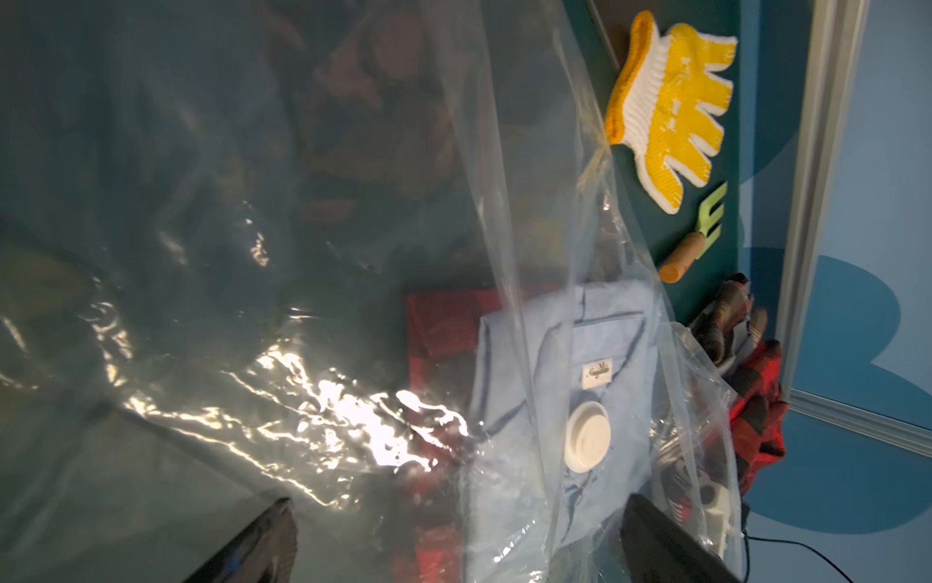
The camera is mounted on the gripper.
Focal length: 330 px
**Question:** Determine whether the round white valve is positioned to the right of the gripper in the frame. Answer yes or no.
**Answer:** yes

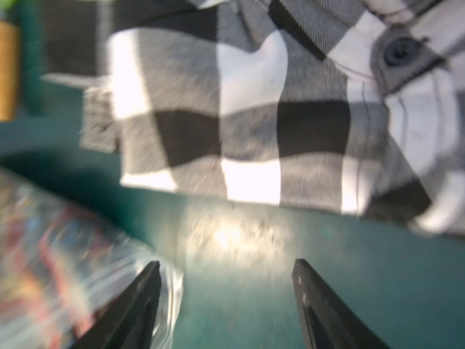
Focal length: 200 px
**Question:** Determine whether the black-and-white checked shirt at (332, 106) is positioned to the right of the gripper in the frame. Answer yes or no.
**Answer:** yes

